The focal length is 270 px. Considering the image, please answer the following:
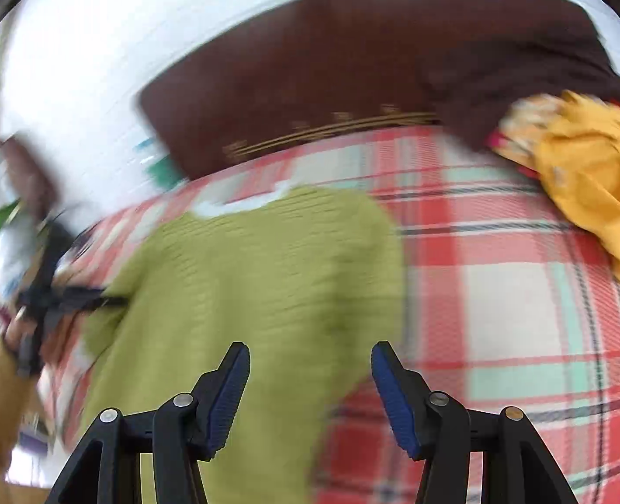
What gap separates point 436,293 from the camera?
185 mm

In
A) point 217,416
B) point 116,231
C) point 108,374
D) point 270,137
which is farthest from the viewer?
point 116,231

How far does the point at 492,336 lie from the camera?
0.146 m

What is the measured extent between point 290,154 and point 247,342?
307 millimetres

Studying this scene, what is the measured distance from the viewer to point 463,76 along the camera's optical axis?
24.8cm

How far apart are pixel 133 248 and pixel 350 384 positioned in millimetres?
495

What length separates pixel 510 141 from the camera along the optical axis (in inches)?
7.16

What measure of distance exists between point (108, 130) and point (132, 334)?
0.574 m

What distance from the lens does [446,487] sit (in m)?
0.036

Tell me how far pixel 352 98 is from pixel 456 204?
240mm

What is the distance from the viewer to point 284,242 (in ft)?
0.860

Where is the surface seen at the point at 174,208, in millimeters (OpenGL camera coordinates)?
(-263, 89, -479)

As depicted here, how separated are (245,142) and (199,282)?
1.000 feet

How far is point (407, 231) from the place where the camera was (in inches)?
9.15

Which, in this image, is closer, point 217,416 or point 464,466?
point 464,466

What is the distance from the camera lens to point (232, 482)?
131 mm

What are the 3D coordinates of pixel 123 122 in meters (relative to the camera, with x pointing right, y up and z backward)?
(-0.446, 0.327, -0.485)

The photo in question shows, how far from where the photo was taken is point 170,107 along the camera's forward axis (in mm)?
431

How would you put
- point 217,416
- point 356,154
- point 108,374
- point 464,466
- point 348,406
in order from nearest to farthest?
point 464,466, point 217,416, point 348,406, point 108,374, point 356,154

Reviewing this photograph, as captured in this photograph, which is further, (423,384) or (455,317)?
(455,317)

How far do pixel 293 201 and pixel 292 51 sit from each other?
0.244 meters

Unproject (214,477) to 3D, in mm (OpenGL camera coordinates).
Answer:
(-70, -159, -135)

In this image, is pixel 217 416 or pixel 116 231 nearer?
pixel 217 416
